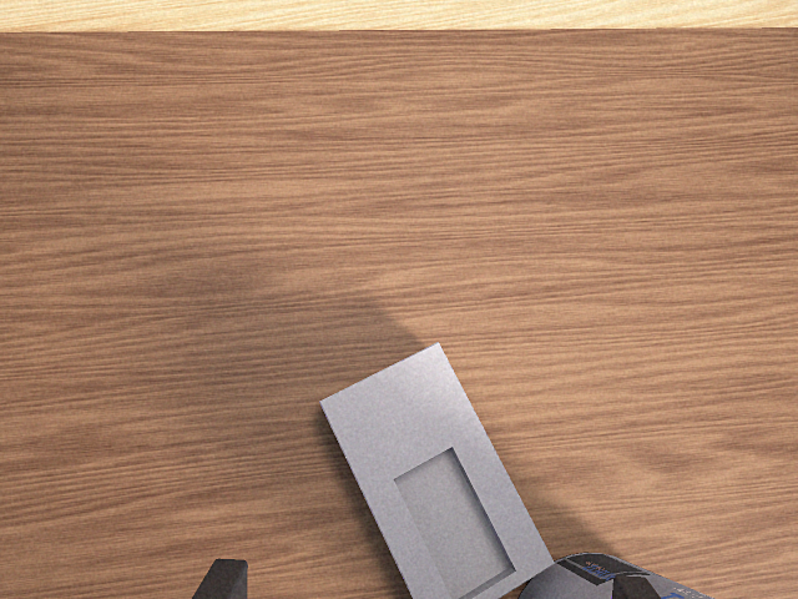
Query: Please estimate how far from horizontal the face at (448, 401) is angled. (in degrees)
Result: 0°.
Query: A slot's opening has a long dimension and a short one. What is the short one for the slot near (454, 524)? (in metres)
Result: 0.026 meters.
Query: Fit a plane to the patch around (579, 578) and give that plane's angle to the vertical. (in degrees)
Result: 0°.
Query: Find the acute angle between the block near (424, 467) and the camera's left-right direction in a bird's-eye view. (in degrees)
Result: 63°.
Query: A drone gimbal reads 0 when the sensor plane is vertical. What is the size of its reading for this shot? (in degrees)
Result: 75°.
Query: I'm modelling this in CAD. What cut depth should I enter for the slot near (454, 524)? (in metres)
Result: 0.007 meters.
